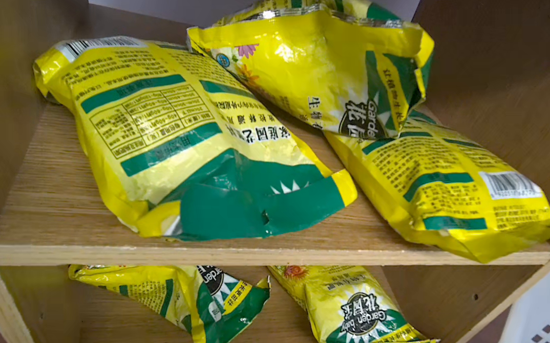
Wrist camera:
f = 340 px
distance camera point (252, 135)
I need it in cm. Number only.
18.4

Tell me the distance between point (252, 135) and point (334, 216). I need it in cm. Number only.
5.9

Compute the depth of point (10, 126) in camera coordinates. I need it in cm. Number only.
15.3

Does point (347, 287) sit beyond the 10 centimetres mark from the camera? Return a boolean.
True

